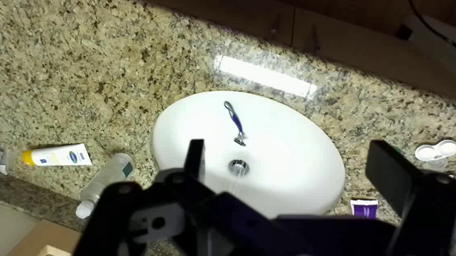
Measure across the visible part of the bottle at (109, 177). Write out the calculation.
True span: about 15.9 cm
Endpoints: (76, 214), (129, 156)
Apparent span = sqrt((129 - 76)^2 + (214 - 156)^2) = 79 px
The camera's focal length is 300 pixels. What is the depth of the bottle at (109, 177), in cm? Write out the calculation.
Distance = focal length * true span / apparent span = 300 * 15.9 / 79 = 60.4 cm
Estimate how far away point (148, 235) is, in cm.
11.2
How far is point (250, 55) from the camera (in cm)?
51.8
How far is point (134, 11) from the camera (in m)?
0.52
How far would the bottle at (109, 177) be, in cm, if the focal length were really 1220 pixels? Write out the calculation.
Distance = focal length * true span / apparent span = 1220 * 15.9 / 79 = 245.5 cm
